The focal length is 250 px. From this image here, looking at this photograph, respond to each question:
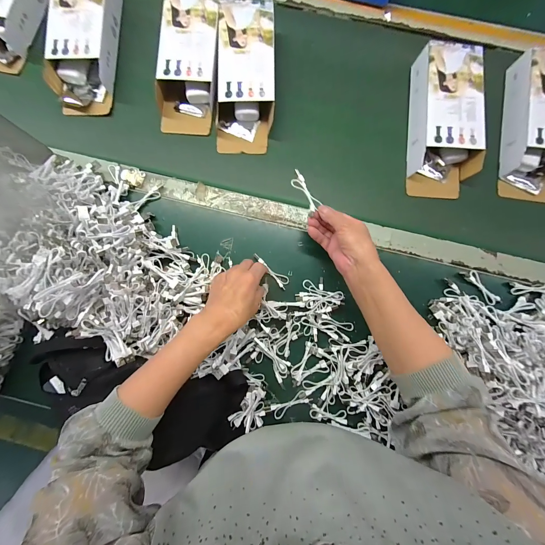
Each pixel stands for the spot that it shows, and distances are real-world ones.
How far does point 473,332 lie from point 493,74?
511mm

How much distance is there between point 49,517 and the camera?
208 mm

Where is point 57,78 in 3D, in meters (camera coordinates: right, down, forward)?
(-0.393, -0.355, 0.461)

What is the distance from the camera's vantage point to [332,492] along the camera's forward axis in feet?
0.79

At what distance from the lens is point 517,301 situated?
0.43 metres

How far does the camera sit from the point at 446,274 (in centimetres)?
44.0

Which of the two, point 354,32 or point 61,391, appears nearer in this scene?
point 61,391

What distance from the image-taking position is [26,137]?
406 millimetres

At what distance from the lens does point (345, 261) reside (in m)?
0.35

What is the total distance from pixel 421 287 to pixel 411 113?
12.66 inches

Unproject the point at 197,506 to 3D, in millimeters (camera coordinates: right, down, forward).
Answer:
(-71, 220, 238)

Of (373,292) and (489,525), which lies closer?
(489,525)

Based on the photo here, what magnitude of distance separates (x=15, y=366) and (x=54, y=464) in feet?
0.89

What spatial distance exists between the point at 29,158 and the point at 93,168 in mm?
100

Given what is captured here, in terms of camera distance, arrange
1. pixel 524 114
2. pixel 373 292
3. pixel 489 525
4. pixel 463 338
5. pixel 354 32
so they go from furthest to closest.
pixel 354 32 → pixel 524 114 → pixel 463 338 → pixel 373 292 → pixel 489 525

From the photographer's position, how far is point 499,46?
0.48 meters

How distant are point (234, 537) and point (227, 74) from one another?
23.64 inches

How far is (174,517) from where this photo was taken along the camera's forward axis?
0.22m

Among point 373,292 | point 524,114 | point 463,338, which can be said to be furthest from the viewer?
point 524,114

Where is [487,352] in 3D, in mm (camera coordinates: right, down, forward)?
(313, 116, 367)

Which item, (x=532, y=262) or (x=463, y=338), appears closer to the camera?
(x=463, y=338)

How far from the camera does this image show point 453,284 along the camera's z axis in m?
0.42

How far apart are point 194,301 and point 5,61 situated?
593mm
